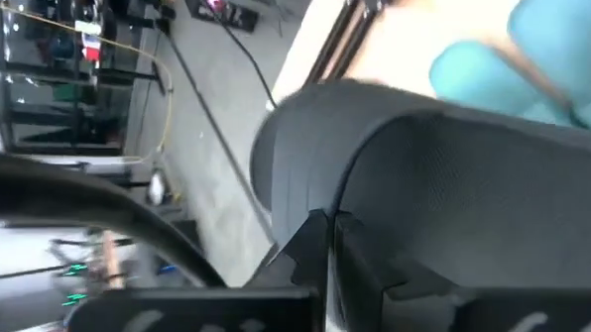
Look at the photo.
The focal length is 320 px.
how far away is pixel <452, 176> from the camera in this shot
Use centimeters.
Answer:
13.2 cm
how far away is pixel <12, 254> from the camera in this shot
Use centimeters.
Answer:
336.0 cm
how far away is pixel <495, 190> from the camera in this shot
Use centimeters.
Answer:
12.9 cm
